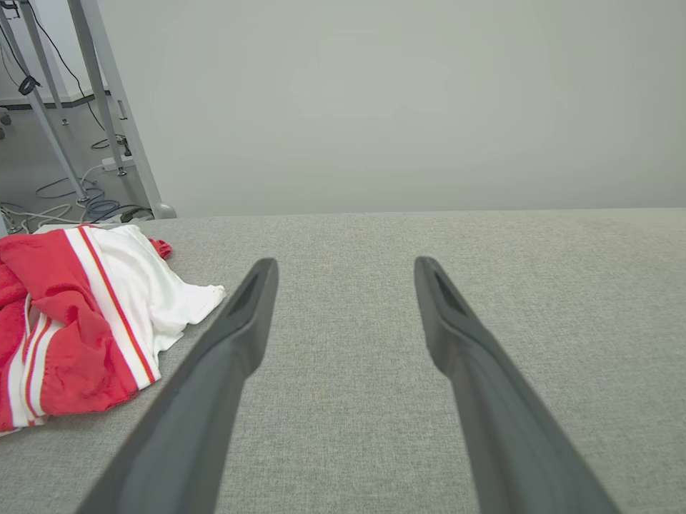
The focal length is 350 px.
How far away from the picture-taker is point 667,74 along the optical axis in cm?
53.0

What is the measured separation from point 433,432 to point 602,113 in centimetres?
62.0

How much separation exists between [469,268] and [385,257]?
83 mm

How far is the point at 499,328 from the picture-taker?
0.287 m

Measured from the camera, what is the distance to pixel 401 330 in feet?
0.938

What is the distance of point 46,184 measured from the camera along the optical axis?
138.4 cm

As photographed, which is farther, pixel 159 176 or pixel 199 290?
pixel 159 176

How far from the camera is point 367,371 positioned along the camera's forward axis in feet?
0.842

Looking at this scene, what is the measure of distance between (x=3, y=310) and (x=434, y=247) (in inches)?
15.47

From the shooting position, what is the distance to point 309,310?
0.305 metres

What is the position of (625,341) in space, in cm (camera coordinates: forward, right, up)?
(27.5, 22.2, -6.7)

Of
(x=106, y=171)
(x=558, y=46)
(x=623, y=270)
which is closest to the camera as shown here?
(x=623, y=270)

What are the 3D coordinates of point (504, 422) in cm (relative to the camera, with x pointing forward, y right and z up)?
(6.1, 2.8, -2.9)

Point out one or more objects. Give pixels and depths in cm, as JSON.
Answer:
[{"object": "garment", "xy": [61, 321], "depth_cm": 23.3}]

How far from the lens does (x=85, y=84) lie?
2.454 m

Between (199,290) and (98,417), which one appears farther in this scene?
(199,290)

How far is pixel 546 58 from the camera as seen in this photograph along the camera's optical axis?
1.723 ft

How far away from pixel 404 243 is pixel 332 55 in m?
0.347
